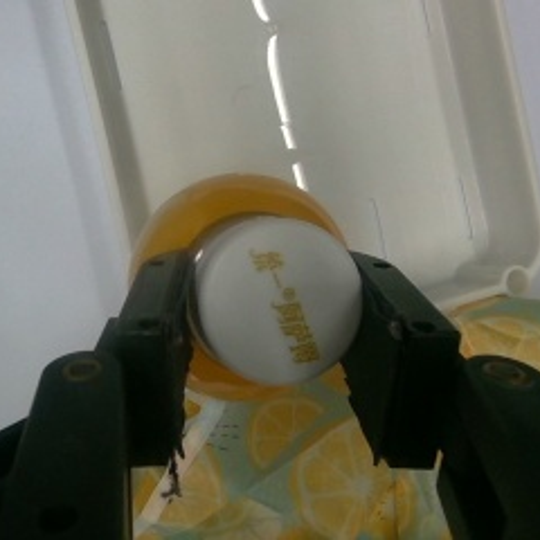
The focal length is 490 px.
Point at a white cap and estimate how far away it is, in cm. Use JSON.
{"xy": [277, 273], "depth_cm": 9.2}
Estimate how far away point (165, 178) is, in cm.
24.6
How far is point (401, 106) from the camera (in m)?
0.266
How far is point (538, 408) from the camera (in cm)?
6.3
